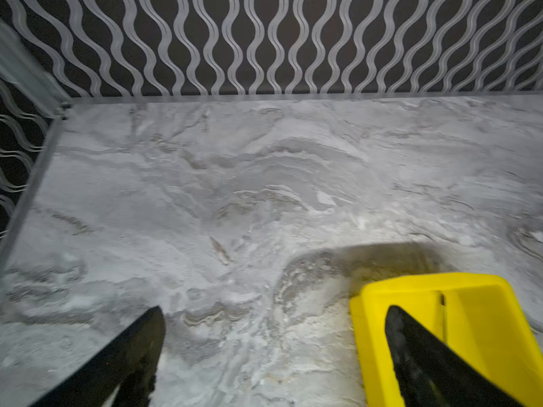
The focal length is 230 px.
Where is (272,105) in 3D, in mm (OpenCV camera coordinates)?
(3, -192, 470)

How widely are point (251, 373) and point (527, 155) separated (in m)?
0.625

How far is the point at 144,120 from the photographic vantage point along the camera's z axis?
44.3 centimetres

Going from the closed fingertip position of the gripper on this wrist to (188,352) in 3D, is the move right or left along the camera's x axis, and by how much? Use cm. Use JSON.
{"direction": "left", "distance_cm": 10.5}

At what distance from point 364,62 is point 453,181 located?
28.2cm

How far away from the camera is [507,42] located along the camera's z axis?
440 millimetres

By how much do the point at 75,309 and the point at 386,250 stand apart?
441 millimetres

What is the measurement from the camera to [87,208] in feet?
1.207

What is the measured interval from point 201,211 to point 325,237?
201mm

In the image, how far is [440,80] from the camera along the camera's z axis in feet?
1.658

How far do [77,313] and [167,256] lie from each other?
0.396 feet

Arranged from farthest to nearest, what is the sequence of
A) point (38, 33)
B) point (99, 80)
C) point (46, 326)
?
point (99, 80)
point (38, 33)
point (46, 326)

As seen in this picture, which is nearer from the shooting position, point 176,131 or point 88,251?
point 88,251

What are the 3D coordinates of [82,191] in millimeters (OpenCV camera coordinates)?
(-306, -19, 379)

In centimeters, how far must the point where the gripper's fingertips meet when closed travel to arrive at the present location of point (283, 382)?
24.1

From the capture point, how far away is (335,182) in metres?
0.399

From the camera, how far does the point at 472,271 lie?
340 mm

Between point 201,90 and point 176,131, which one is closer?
point 176,131

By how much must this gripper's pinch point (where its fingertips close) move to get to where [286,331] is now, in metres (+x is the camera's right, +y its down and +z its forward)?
(0.018, 0.108, 0.207)

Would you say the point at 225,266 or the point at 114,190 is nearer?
the point at 225,266

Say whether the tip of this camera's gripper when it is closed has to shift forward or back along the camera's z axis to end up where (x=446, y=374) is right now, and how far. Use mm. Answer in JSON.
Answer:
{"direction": "back", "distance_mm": 33}

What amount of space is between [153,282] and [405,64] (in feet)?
1.999

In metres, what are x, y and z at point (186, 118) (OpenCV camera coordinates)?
(-0.167, -0.156, 0.448)

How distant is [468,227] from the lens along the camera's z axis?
371mm

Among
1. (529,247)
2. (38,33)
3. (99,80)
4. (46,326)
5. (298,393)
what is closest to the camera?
(298,393)

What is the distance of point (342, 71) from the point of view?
47.7cm

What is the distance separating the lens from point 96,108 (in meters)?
0.453
